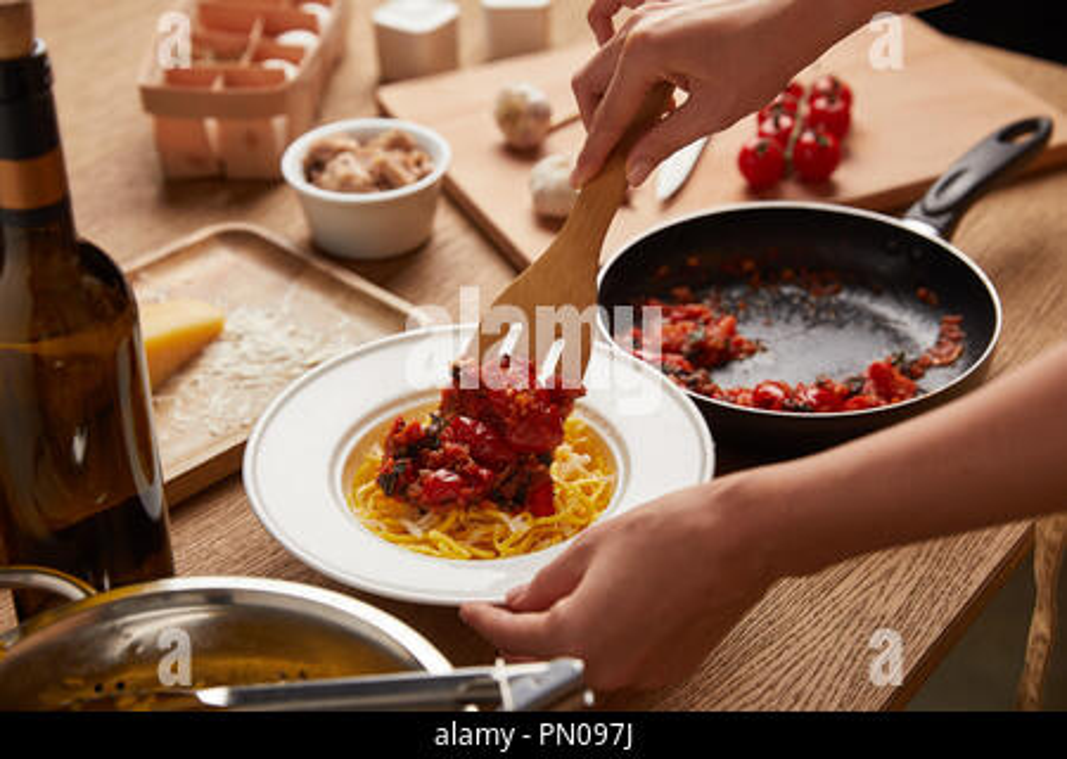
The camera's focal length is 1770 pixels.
Question: Compare the black frying pan at (847,314) with the spaghetti on plate at (487,515): which one is closer to the camera? Return JSON.
Answer: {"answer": "spaghetti on plate"}

Question: how long is the spaghetti on plate at (487,515) actually, not in the image
Report lengths in cm. Return JSON.
Answer: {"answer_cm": 13.3}

Question: Does the wedge of cheese at (176,335) have a width larger than 8cm? Return JSON.
Answer: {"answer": false}

Question: Give the true size of the white bowl at (404,383) along its longest axis. Report lengths in cm. Return JSON.
Answer: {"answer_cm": 25.3}

